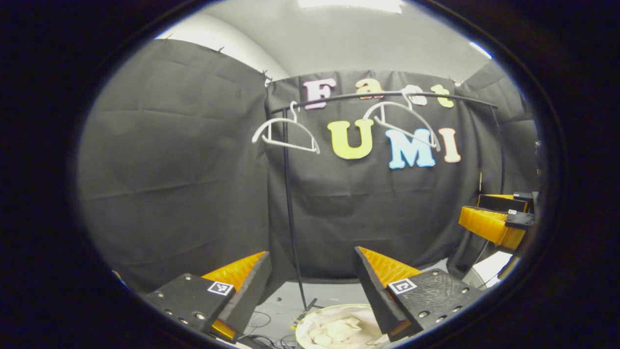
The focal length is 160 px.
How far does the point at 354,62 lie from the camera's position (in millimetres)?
1871

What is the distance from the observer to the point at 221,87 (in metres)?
0.756

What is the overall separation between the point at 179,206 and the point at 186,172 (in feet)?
0.638

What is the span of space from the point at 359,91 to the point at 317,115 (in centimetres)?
38.3

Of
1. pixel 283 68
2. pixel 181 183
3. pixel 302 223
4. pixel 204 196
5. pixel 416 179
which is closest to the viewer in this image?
pixel 181 183

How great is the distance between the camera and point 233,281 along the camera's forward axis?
3.21 inches

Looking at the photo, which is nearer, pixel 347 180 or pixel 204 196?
pixel 204 196

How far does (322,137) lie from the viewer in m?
1.029

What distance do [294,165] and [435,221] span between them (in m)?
1.098

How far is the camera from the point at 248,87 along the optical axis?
3.271 ft

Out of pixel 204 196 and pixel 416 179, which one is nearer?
pixel 204 196

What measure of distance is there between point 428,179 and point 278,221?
1.098 meters

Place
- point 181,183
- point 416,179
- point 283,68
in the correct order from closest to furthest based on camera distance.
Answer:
point 181,183 → point 416,179 → point 283,68

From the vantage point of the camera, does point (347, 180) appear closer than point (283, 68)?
Yes

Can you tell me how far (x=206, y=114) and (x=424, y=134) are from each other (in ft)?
4.364

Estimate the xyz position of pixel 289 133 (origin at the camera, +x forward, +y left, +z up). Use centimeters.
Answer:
(108.6, 14.6, 33.7)

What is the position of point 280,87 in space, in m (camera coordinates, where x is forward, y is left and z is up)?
(1.117, 0.248, 0.831)

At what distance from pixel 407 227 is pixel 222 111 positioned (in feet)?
4.806

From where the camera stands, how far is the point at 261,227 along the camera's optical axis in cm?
102.7

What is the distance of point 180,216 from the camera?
1.747ft

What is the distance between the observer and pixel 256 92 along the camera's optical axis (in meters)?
1.083

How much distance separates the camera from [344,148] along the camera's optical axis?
3.259 ft

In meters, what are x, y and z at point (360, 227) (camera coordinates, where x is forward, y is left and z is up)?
(0.946, -0.336, -0.393)
